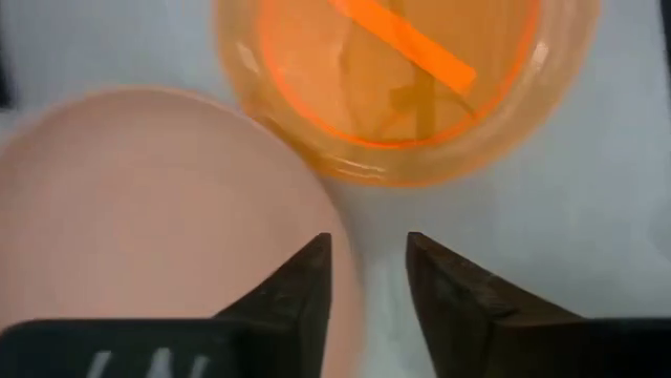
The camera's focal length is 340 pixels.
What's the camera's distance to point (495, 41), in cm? Around 15.3 cm.
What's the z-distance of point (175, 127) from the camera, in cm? Around 17.6 cm.
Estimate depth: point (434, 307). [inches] Around 3.1 in.
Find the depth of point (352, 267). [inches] Around 6.9 in.
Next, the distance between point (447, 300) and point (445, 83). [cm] Around 11.5 cm.
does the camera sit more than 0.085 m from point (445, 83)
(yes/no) Yes.
